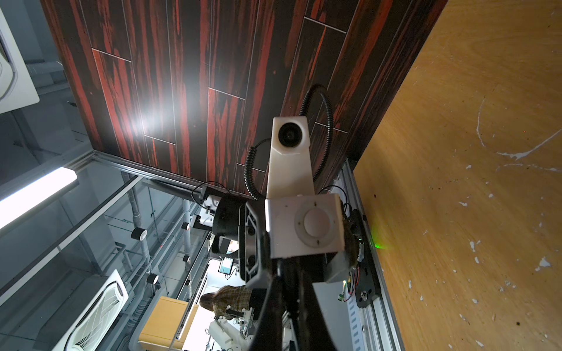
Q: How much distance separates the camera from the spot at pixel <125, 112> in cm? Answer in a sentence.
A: The distance between the lens and the spot at pixel <125, 112> is 66.8 cm.
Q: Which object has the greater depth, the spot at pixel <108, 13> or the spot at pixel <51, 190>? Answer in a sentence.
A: Out of the spot at pixel <108, 13> and the spot at pixel <51, 190>, the one further from the camera is the spot at pixel <51, 190>.
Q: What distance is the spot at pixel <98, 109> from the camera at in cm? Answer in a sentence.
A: In camera coordinates, the spot at pixel <98, 109> has a depth of 67.4 cm.
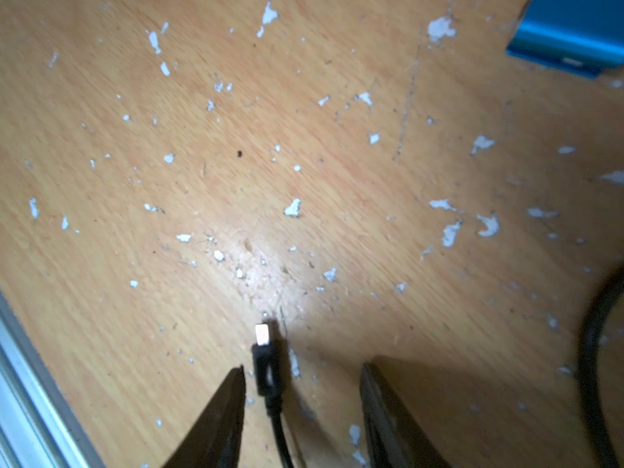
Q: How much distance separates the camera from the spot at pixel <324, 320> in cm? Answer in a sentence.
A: The distance between the lens and the spot at pixel <324, 320> is 10.3 cm.
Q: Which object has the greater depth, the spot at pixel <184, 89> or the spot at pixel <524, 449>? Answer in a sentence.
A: Out of the spot at pixel <184, 89> and the spot at pixel <524, 449>, the one further from the camera is the spot at pixel <184, 89>.
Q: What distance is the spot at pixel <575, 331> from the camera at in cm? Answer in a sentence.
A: In camera coordinates, the spot at pixel <575, 331> has a depth of 8.7 cm.
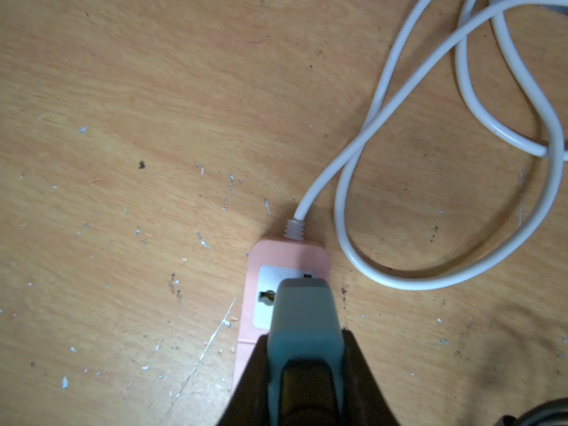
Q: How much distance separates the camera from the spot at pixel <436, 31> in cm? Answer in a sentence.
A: The distance between the lens and the spot at pixel <436, 31> is 16.3 cm.
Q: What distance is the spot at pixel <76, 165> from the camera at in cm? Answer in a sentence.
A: In camera coordinates, the spot at pixel <76, 165> has a depth of 17.2 cm.
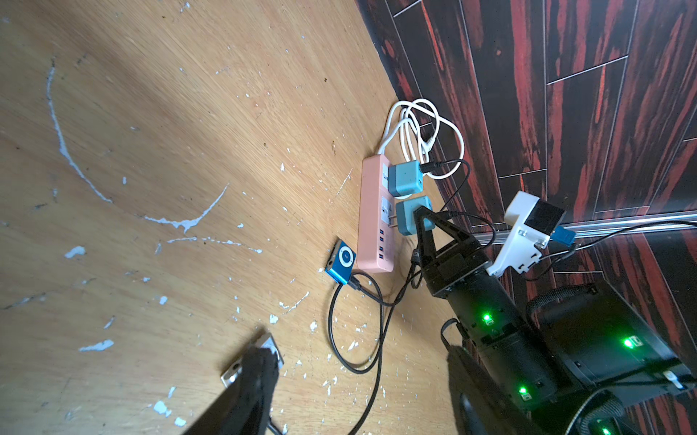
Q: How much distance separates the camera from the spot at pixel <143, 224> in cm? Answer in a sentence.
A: The distance between the lens and the spot at pixel <143, 224> is 14.6 cm.
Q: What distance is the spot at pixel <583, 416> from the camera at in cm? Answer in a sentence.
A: In camera coordinates, the spot at pixel <583, 416> has a depth of 17.4 cm.
